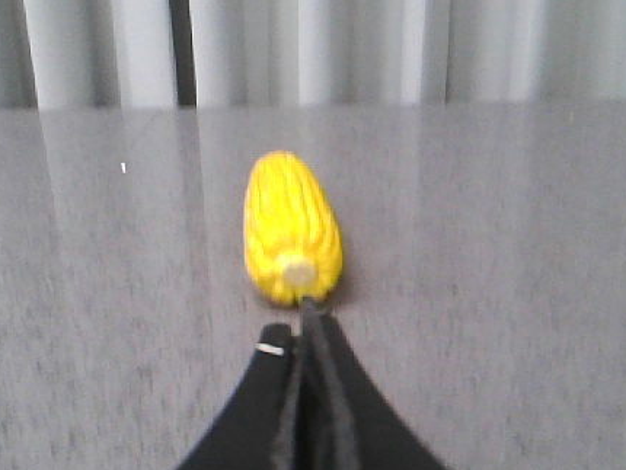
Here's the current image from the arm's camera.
Distance, the spot at pixel <226, 360> to the spot at pixel <556, 435>? (Unit: inches)
=> 5.6
Distance, the spot at pixel <537, 267> to the spot at pixel <40, 93>? (Unit: inches)
=> 22.7
Distance, the spot at pixel <360, 217> to the spot at pixel <25, 360>? (Unit: inches)
=> 9.2
Distance from camera: which is greater, the spot at pixel <556, 435> or the spot at pixel <25, 360>?
=> spot at pixel <25, 360>
